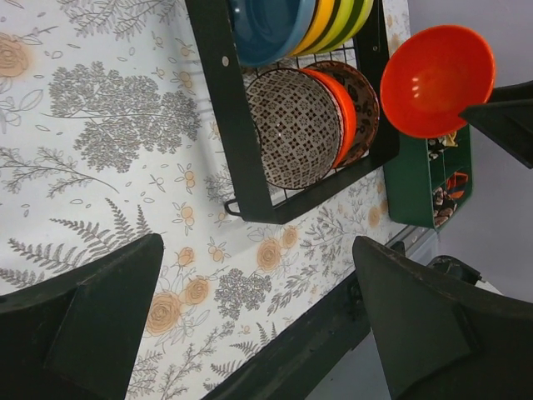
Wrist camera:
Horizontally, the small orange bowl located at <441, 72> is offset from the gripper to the right.
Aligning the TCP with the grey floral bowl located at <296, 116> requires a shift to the right.
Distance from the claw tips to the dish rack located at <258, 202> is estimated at 15.7cm.
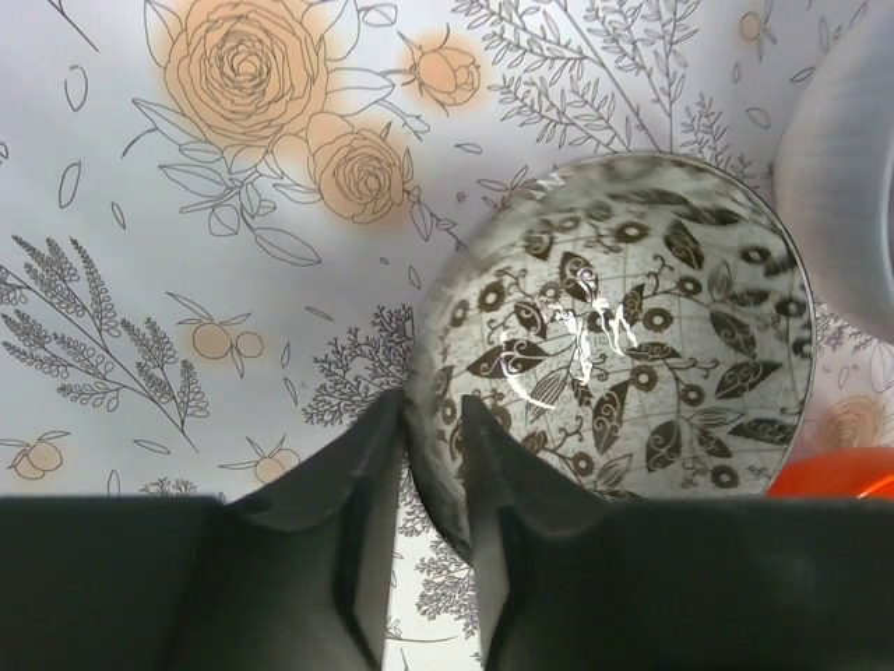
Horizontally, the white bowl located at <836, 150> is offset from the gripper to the right.
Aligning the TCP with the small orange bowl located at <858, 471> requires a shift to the right.
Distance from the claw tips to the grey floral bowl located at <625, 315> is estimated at 7.5cm.
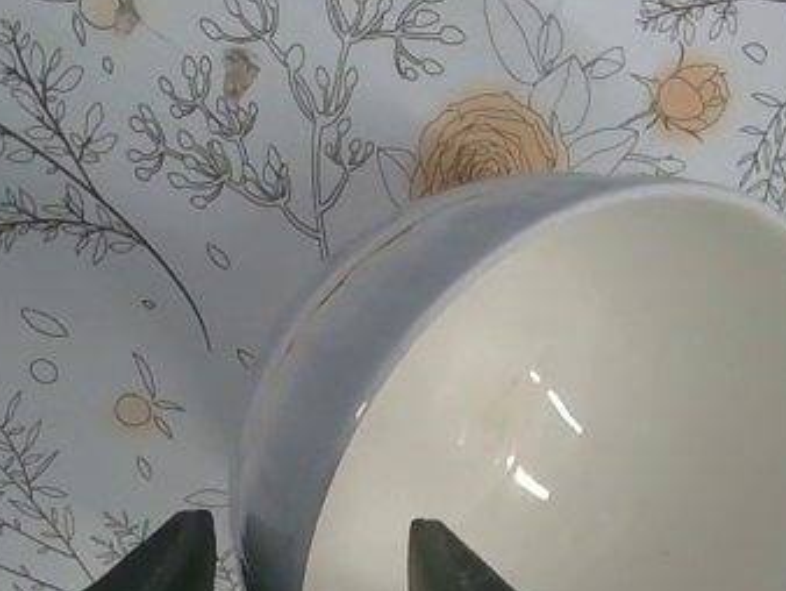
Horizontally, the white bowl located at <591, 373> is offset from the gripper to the right.
